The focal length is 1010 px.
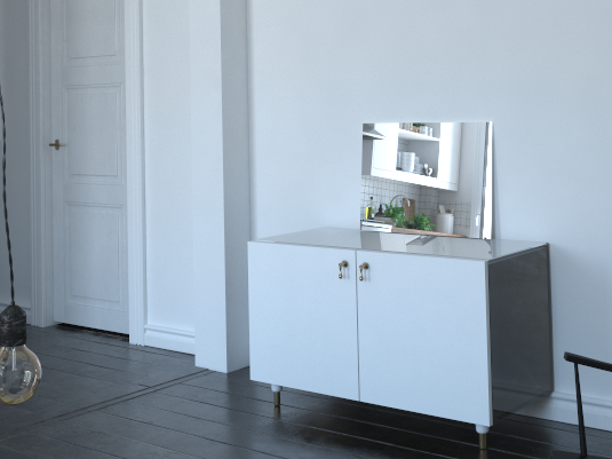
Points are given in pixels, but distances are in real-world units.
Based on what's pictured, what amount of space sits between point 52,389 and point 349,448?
169cm

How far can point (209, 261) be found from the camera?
207 inches

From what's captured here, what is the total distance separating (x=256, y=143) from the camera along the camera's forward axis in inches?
206

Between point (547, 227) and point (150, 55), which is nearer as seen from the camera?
point (547, 227)

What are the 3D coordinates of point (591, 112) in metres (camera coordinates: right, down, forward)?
(1.17, -0.47, 4.07)

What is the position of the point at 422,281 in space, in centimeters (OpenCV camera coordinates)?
(46, 20, 402)

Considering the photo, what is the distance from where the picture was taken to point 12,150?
6.58 m

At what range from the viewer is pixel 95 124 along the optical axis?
612 centimetres

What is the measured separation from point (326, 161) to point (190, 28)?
103cm

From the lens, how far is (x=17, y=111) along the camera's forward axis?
6508 millimetres

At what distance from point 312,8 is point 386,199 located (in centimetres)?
103

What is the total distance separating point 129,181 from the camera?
5845mm

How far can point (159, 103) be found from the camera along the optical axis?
5.67 m

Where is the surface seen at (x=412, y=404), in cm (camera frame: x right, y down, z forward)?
(42, 68, 411)

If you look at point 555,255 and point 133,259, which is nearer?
point 555,255

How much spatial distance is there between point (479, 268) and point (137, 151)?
2592 millimetres

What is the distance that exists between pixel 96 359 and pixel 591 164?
2.90 metres

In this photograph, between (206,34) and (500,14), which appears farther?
(206,34)

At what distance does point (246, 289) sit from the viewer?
533cm

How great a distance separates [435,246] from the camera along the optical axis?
634cm

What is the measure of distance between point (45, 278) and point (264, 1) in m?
2.43

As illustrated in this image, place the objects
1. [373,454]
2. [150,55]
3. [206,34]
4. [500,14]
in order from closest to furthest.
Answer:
[373,454]
[500,14]
[206,34]
[150,55]

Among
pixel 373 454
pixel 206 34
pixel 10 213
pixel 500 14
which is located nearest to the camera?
pixel 373 454
